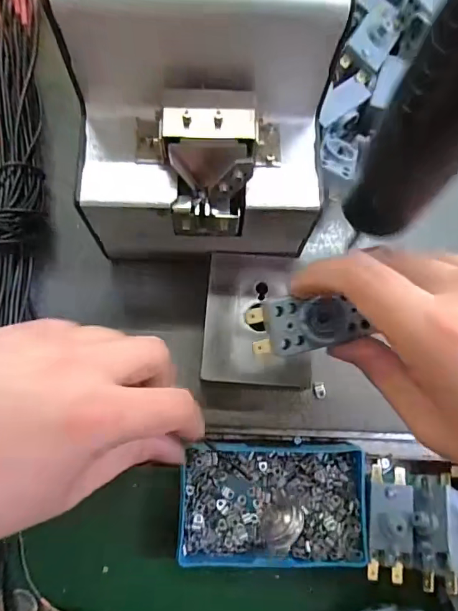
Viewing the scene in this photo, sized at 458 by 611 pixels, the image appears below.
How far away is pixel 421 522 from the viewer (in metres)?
0.271

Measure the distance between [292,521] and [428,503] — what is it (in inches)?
3.81

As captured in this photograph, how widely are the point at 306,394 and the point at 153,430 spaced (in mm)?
126

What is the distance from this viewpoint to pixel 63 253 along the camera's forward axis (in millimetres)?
300

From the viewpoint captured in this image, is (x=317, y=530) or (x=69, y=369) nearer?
(x=69, y=369)

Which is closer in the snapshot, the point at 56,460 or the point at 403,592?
the point at 56,460

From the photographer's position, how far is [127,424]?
0.176m

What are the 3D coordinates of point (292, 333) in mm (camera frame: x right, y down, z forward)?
(30, 13, 206)

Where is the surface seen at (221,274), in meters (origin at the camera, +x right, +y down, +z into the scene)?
(-0.004, -0.020, 0.276)

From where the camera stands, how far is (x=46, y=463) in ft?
0.537

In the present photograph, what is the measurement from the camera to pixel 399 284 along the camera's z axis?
0.159 meters

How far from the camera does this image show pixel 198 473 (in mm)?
286

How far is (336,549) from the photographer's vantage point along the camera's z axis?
0.273 m

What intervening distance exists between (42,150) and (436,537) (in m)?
0.350

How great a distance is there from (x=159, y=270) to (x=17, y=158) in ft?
0.383

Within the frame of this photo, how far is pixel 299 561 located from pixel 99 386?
0.181 m

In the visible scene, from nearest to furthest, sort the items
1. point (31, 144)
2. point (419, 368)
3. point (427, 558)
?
point (419, 368), point (427, 558), point (31, 144)

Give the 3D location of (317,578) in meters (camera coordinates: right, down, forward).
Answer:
(0.058, 0.180, 0.293)

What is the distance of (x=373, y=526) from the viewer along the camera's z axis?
274 mm

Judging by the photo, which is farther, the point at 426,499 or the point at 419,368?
the point at 426,499

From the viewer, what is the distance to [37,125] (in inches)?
11.88

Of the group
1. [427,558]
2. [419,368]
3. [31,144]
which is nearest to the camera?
[419,368]

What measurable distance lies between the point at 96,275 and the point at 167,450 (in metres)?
0.134
